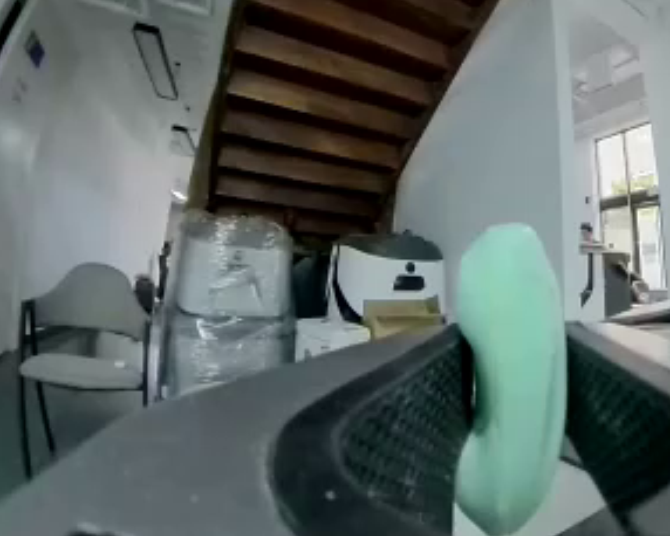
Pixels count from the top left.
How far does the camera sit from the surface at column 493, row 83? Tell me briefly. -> 1.57 meters from the camera.
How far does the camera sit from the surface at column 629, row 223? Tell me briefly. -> 3.42 meters from the camera.
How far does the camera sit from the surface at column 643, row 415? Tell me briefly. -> 0.06 meters from the camera.
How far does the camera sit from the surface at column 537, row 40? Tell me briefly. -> 1.26 meters from the camera.
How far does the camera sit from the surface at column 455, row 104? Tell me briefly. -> 1.91 meters from the camera.
